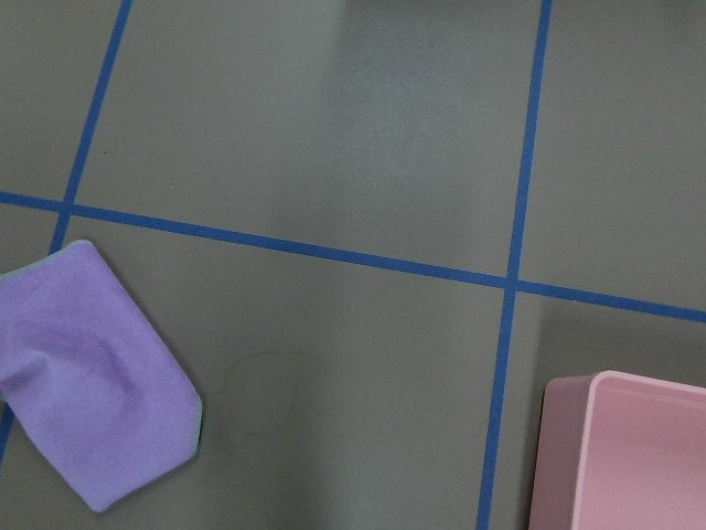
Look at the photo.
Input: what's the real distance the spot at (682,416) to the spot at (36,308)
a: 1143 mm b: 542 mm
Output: b
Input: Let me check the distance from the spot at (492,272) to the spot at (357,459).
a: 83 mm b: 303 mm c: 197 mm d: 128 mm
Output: c
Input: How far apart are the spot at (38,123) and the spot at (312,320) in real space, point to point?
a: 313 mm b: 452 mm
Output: a
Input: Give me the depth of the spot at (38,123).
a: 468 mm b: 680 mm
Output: a
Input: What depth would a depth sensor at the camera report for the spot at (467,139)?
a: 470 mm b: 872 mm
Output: a
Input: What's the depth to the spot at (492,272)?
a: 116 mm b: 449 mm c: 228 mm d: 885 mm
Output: b
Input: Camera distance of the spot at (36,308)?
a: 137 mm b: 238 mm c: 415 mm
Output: c
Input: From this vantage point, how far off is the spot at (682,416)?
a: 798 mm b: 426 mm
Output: b
